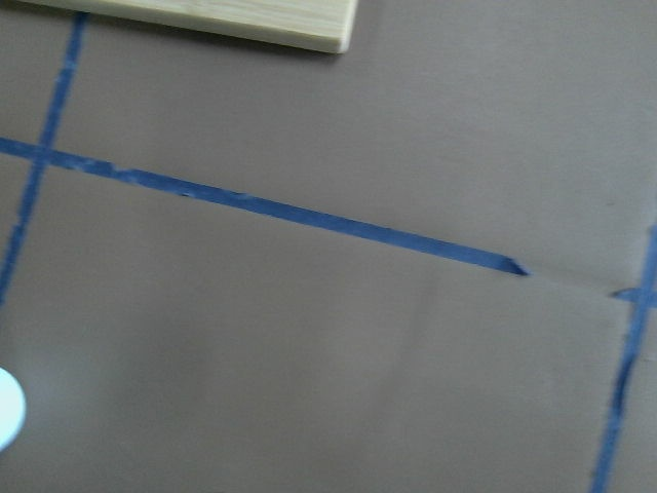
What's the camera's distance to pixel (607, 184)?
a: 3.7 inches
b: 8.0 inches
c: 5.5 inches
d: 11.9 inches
d: 11.9 inches
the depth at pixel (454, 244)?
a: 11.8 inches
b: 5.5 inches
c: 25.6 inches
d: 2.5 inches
a: 11.8 inches
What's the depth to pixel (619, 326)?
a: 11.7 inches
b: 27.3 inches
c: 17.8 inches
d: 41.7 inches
a: 11.7 inches
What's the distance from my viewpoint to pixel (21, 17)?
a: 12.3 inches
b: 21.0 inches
a: 12.3 inches
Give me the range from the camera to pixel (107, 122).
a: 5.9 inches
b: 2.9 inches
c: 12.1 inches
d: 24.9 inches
c: 12.1 inches
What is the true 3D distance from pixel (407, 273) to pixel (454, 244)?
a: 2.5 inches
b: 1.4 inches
b: 1.4 inches
